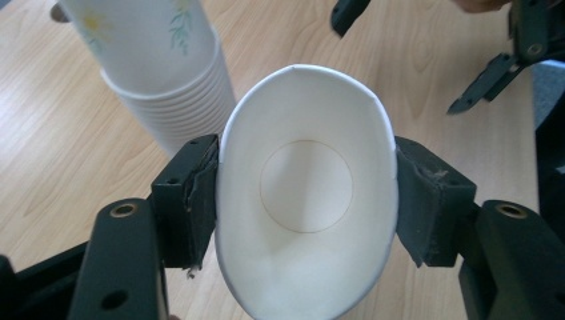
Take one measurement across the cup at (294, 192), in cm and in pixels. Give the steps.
Real span: about 5.9 cm
Opposite edges: (217, 192), (396, 192)
Span in the image = 396 - 217 = 179 px
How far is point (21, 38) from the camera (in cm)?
33.1
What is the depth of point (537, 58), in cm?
15.0
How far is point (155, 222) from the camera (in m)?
0.071
